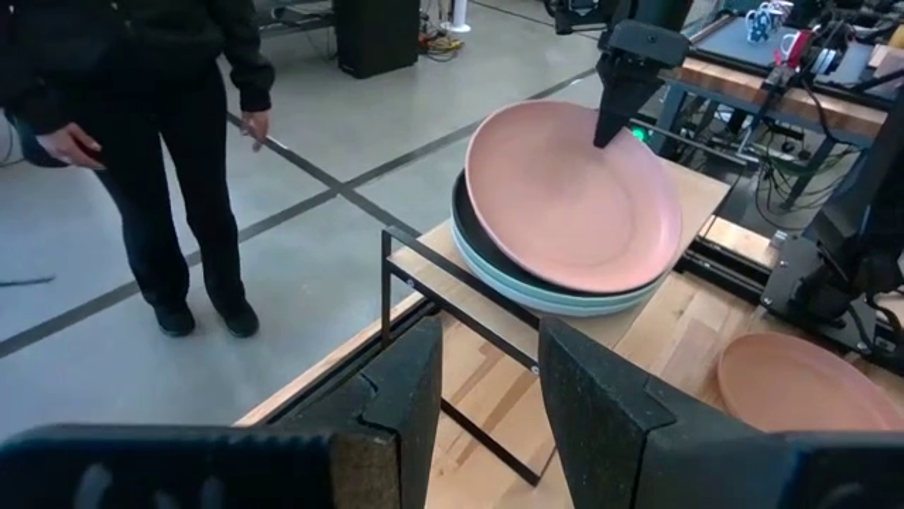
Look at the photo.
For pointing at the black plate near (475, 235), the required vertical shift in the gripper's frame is down.
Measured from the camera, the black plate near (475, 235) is 37.5 cm away.
